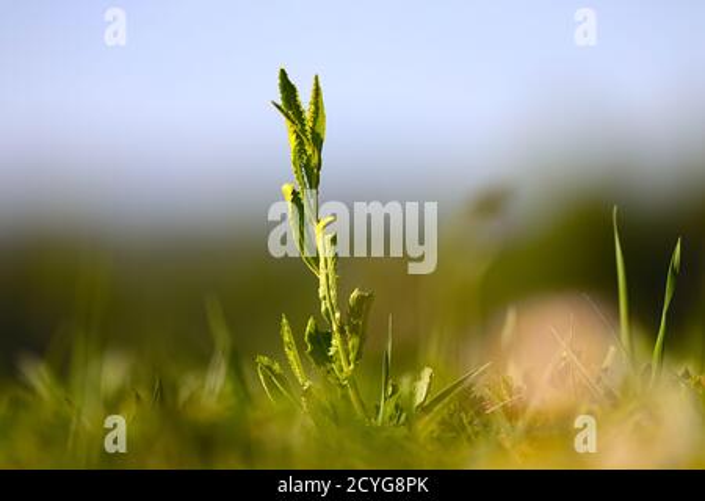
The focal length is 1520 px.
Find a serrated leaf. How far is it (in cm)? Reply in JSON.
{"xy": [296, 149], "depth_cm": 56.9}
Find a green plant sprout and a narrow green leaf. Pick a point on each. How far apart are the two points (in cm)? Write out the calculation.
Green plant sprout: pixel (337, 326), depth ≈ 55.8 cm
Narrow green leaf: pixel (622, 291), depth ≈ 55.8 cm
Gap in the image plane ≈ 10.5 cm
Depth gap = 55.8 - 55.8 = 0.0 cm
Distance = √(gap in the image plane² + depth gap²) = √(10.5² + 0.0²) = 10.5 cm
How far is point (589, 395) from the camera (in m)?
0.55
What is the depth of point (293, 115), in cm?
56.9
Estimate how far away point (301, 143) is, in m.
0.57
